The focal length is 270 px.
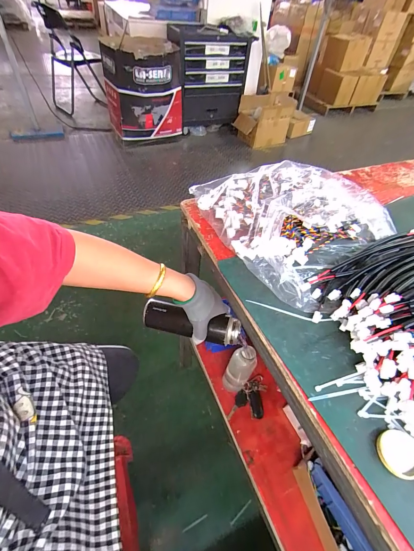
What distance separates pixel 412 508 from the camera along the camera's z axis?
0.250 m

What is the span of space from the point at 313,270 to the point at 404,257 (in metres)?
0.140

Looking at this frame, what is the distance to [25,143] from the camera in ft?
6.845

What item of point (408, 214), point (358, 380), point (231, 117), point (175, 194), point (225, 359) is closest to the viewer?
point (358, 380)

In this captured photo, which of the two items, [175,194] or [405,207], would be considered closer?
[405,207]

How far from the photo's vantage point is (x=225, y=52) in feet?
6.839

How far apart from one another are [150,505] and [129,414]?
0.876 ft

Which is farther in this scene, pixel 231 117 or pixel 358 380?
pixel 231 117

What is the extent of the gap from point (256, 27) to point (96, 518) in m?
2.994

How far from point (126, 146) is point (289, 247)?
2.300 meters

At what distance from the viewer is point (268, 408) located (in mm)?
685

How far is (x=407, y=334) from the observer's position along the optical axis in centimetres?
30.2

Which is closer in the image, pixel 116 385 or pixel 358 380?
pixel 358 380

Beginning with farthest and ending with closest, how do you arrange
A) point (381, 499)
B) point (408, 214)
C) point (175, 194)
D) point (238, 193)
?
1. point (175, 194)
2. point (408, 214)
3. point (238, 193)
4. point (381, 499)

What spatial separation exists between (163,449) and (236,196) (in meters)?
0.872

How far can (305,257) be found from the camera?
445 millimetres

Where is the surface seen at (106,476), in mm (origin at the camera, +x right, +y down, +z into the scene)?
(-182, 365, 489)

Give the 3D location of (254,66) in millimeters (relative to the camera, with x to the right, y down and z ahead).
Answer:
(406, -1774, 2295)

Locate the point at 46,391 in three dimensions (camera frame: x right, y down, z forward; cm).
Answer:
(-28.2, 20.5, 47.6)

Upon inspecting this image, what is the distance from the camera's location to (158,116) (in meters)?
2.158

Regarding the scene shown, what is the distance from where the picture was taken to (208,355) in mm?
769

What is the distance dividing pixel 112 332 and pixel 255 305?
955mm

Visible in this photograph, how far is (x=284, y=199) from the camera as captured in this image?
0.468 meters
